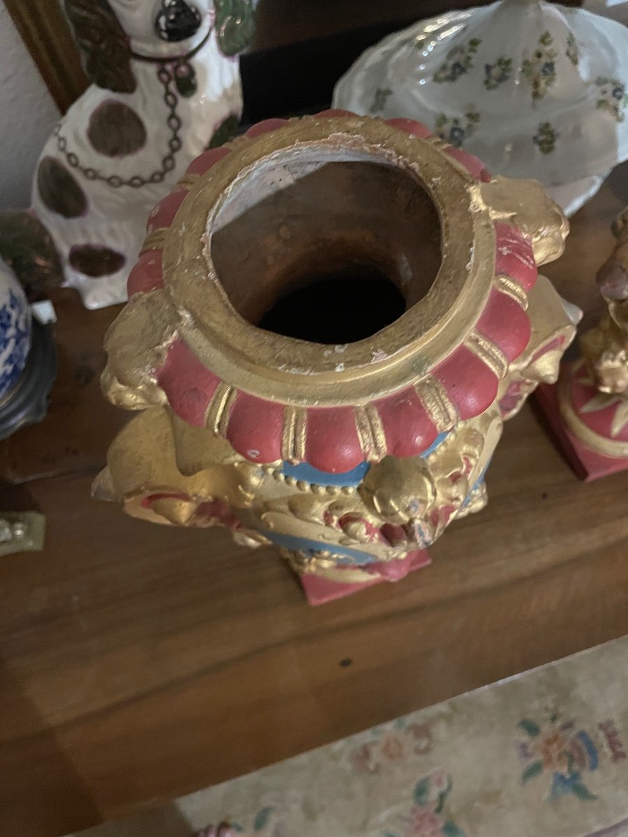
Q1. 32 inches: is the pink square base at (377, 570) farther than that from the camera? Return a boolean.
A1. False

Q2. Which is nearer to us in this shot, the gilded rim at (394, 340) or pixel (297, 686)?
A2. gilded rim at (394, 340)

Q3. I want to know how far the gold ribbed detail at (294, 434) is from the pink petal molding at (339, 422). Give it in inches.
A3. 0.8

